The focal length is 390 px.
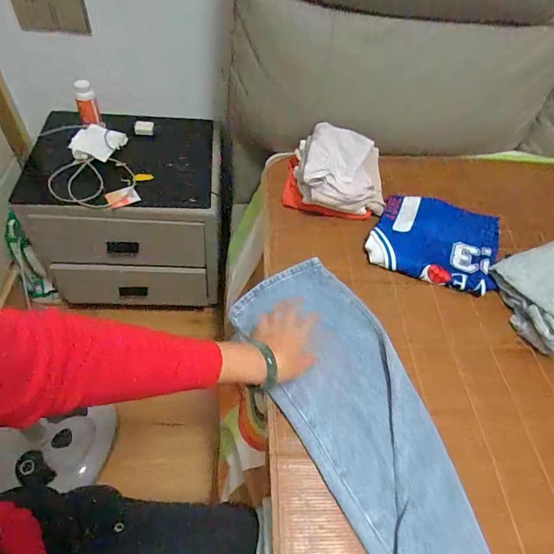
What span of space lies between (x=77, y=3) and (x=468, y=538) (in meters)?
1.190

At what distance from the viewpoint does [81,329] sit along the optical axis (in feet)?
1.147

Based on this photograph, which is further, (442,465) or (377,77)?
(377,77)

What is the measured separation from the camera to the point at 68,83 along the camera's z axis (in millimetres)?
1064

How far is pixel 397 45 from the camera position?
35.29 inches

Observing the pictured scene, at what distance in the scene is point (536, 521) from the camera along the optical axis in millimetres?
501

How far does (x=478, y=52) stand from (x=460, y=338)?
0.680 m

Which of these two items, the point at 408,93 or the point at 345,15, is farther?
the point at 408,93

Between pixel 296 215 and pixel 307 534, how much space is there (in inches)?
22.09

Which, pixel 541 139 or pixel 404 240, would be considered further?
pixel 541 139

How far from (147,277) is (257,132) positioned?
0.564 meters

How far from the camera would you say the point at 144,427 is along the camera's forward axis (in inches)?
41.12

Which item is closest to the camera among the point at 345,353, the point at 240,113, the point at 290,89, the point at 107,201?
the point at 345,353

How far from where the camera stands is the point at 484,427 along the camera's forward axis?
0.574 metres

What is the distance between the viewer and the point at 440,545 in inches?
17.84

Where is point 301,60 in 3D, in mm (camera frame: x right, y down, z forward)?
(57, -513, 946)

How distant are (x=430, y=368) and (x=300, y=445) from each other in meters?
0.247

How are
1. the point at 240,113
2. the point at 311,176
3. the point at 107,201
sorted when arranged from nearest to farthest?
the point at 311,176, the point at 107,201, the point at 240,113

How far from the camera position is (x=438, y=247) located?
0.755 metres

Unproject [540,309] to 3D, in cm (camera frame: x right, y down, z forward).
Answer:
(43.9, 5.5, 65.5)

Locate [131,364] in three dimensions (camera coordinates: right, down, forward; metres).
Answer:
(-0.145, 0.088, 0.388)

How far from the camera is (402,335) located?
0.656 m

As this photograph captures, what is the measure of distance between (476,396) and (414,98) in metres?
0.762
